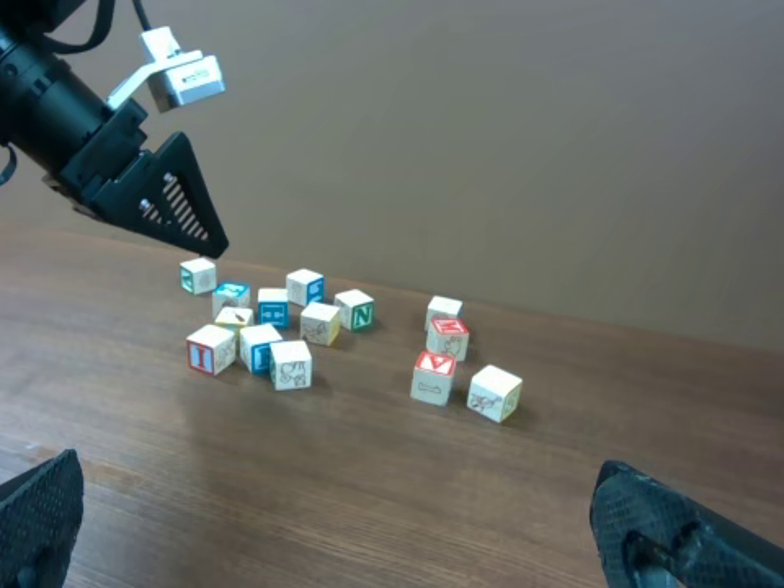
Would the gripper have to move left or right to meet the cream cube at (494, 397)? right
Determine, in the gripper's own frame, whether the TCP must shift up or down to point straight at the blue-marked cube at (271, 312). down
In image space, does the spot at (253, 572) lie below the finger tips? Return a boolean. True
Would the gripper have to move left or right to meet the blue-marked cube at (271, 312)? left
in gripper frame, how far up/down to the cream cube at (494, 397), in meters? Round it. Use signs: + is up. -0.18
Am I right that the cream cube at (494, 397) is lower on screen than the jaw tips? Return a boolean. False
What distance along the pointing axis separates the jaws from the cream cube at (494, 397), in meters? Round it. 0.27
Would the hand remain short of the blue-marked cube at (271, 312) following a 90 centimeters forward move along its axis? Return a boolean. False
